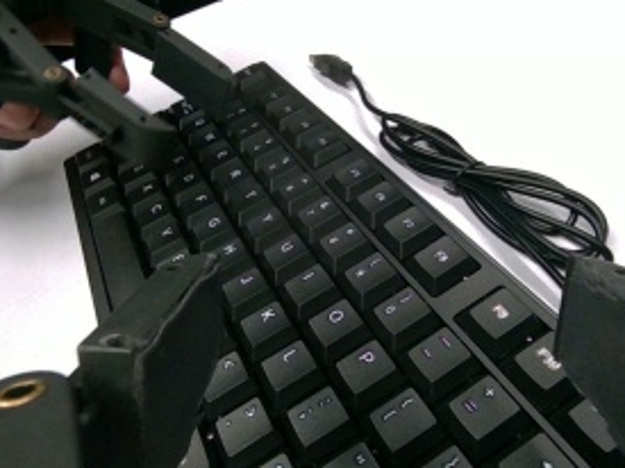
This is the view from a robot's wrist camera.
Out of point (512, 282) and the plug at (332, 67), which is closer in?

point (512, 282)

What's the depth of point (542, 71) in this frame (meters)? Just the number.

0.258

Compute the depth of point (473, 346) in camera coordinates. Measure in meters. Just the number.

0.140

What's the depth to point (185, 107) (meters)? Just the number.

0.281

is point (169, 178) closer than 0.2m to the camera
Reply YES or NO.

NO

